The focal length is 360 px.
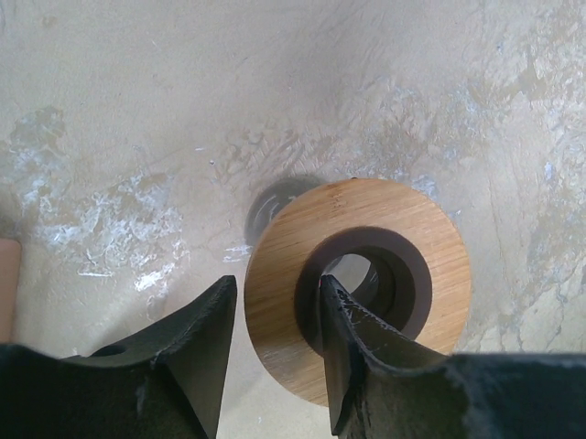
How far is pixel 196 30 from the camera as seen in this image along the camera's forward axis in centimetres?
25.3

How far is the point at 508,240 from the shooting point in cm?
32.4

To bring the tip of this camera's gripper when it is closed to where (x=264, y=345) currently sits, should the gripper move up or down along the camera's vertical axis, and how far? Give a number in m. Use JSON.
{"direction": "down", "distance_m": 0.025}

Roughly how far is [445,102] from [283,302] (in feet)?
0.777

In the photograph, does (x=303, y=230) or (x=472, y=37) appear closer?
(x=303, y=230)

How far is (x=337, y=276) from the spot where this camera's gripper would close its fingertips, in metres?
0.158

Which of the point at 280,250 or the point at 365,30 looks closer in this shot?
the point at 280,250

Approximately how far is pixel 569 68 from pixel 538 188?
10.6cm

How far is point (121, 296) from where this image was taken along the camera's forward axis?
273mm

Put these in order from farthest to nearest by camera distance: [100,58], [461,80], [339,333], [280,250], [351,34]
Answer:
[461,80] → [351,34] → [100,58] → [280,250] → [339,333]

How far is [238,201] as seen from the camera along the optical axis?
277 mm

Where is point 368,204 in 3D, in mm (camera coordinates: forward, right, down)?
(144, 29, -7)

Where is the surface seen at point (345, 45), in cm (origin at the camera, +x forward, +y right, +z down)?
(27.2, 3.7, -13.6)

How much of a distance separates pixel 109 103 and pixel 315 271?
20.5 centimetres

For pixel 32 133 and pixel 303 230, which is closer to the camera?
pixel 303 230

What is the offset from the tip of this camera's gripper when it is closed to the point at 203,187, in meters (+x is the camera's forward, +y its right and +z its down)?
(0.122, -0.063, -0.051)

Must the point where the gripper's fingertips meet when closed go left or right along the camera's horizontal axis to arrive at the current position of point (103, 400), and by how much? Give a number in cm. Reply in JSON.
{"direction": "left", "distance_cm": 1.8}

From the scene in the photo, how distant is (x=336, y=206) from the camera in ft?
0.465

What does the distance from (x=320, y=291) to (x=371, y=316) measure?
0.043 meters

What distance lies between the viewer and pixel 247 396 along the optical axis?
0.304 m

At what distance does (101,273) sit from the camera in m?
0.268

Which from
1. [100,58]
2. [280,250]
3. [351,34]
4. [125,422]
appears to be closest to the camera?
[125,422]

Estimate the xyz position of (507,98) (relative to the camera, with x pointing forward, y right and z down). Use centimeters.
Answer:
(30.2, 18.0, -10.6)

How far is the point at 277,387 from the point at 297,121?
22.4 cm

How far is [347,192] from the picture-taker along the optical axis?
0.142m

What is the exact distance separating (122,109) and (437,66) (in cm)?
24.5

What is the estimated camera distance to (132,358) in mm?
65
